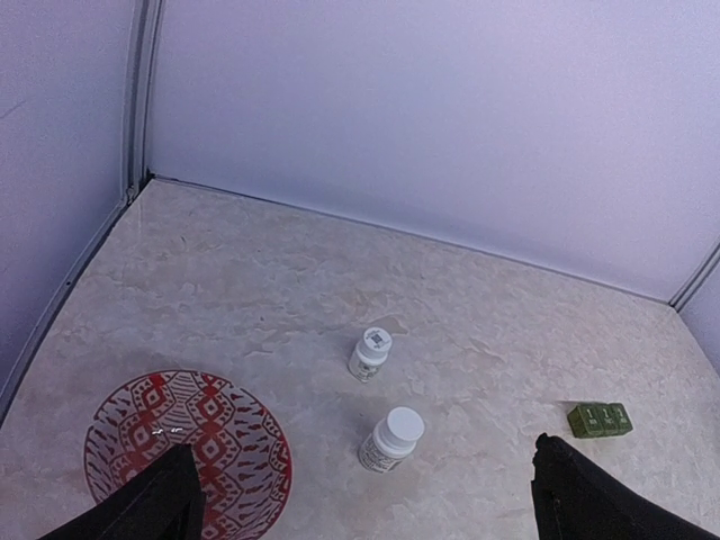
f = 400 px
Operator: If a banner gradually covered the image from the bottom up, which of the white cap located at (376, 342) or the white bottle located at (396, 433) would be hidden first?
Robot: the white bottle
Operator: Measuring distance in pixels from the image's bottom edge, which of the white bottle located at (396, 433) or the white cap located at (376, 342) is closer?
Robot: the white bottle
